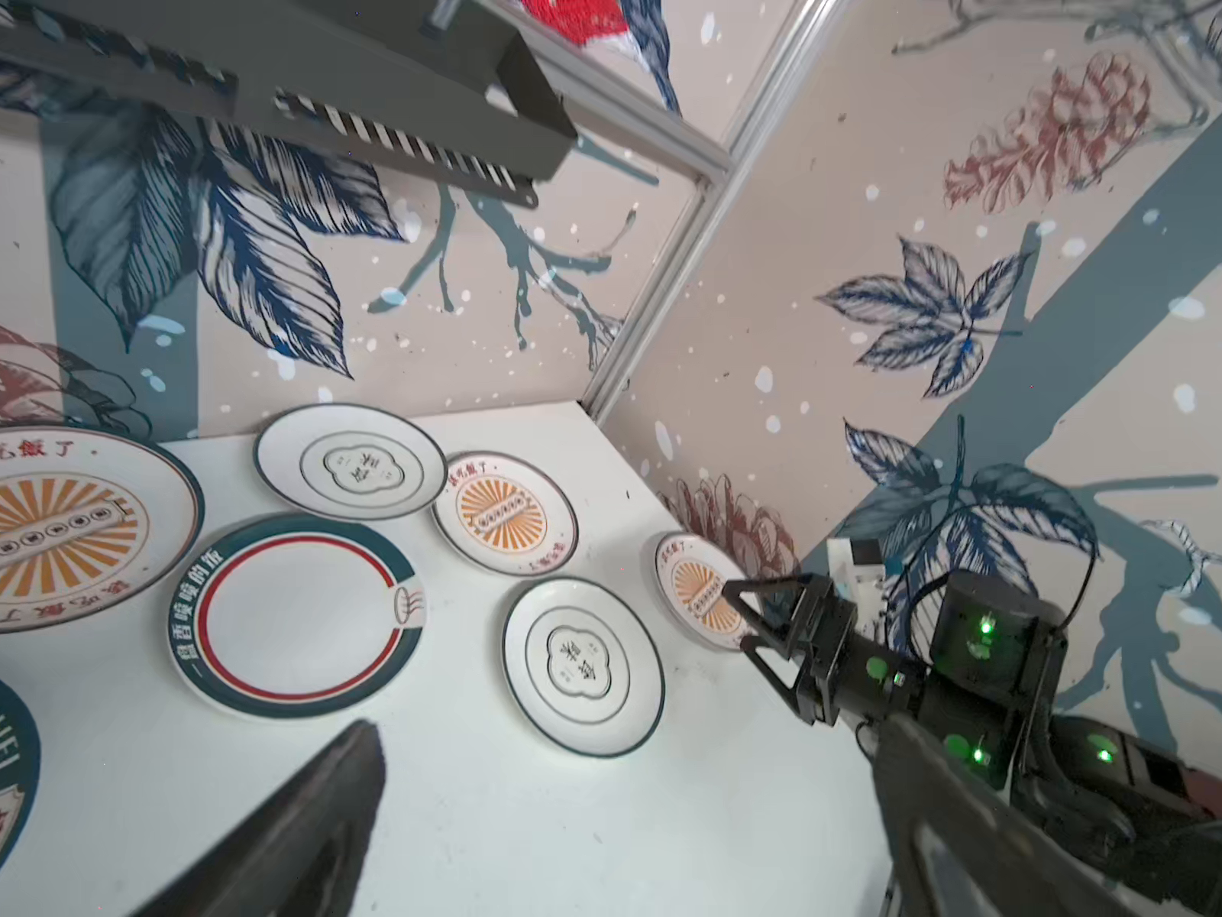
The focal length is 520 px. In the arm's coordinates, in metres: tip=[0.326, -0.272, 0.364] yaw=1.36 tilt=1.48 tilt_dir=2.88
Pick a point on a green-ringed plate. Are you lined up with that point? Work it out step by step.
Green-ringed plate: pixel (295, 616)
Where the gripper would land, going straight down: below the image
Gap right in the image ≈ -0.119 m
Gap up in the image ≈ 0.235 m
Image right, in the arm's axes = (cos(yaw), sin(yaw)) = (cos(1.36), sin(1.36)) = (0.209, 0.978)
Image up, in the arm's axes = (-sin(yaw), cos(yaw)) = (-0.978, 0.209)
Move = gap right * image right + gap up * image up = -0.119 * (0.209, 0.978) + 0.235 * (-0.978, 0.209) = (-0.255, -0.067) m
Target = tip + move = (0.326, -0.272) + (-0.255, -0.067) = (0.071, -0.339) m
Distance to move = sqrt((-0.255)^2 + (-0.067)^2) = 0.264 m
Lined up (within 0.02 m)? 0.264 >= 0.02, so no
